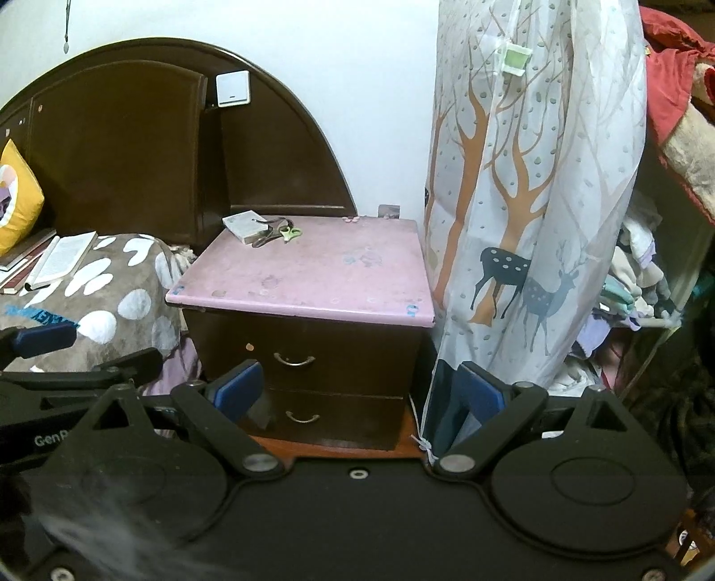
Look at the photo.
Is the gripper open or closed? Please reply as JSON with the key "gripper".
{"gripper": "open"}
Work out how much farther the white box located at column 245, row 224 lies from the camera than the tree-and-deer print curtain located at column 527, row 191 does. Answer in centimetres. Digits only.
39.0
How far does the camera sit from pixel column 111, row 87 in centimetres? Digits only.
53.0
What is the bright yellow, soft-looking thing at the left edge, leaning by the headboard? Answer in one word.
Pillow
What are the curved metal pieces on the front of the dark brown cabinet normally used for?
Pulling the drawers open
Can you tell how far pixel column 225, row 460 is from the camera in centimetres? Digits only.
5.5
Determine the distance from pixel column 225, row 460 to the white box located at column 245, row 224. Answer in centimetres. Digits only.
76.1
